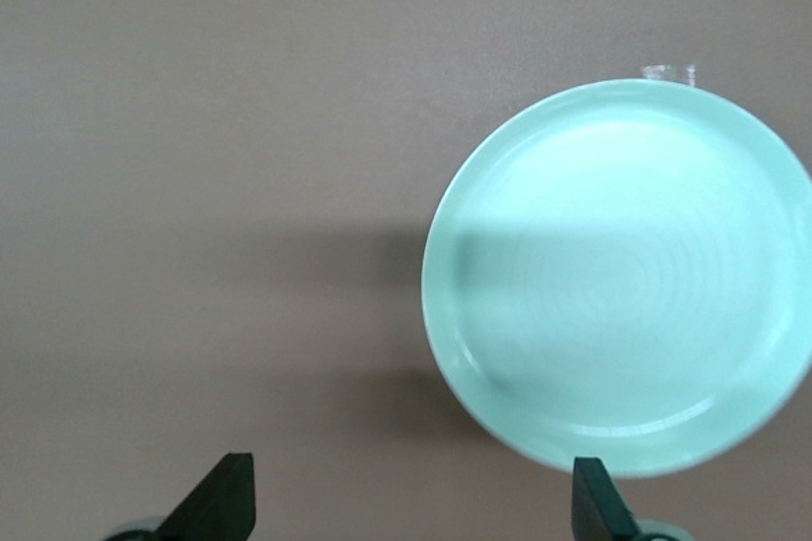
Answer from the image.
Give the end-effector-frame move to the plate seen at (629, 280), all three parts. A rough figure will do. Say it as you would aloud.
ten centimetres to the right; five centimetres up; eleven centimetres forward
